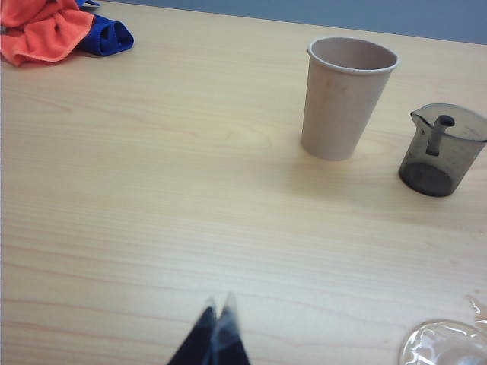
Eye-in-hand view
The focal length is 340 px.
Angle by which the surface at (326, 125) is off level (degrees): 83
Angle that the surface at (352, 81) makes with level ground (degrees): 83
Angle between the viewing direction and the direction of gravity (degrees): 48
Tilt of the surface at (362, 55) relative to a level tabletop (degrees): 69
